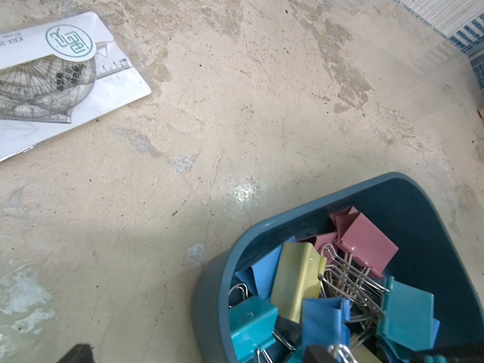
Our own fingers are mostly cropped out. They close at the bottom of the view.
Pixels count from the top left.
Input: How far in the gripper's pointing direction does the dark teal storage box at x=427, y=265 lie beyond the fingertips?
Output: 12.4 centimeters
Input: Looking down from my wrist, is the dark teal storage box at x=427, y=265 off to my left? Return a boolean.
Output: false
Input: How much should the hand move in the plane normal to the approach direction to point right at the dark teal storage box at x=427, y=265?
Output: 20.3 centimeters to the right, 5.6 centimeters down
